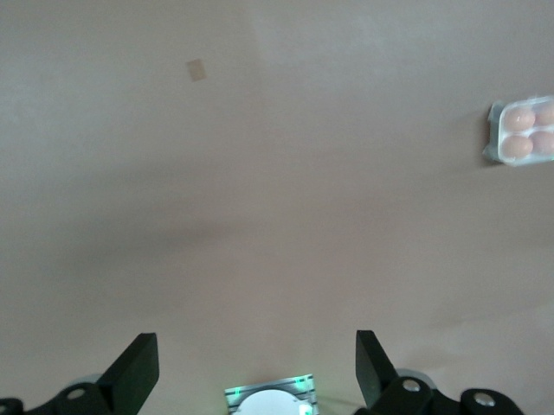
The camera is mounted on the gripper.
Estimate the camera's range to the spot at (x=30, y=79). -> About 50.7 centimetres.
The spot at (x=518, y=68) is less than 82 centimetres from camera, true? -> yes
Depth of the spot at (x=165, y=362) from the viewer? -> Maybe 68.7 centimetres.
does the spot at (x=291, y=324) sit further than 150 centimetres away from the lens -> no
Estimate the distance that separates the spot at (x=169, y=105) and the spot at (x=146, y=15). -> Looks like 12.8 centimetres.
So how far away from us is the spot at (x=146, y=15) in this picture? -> It's roughly 49.2 centimetres from the lens.
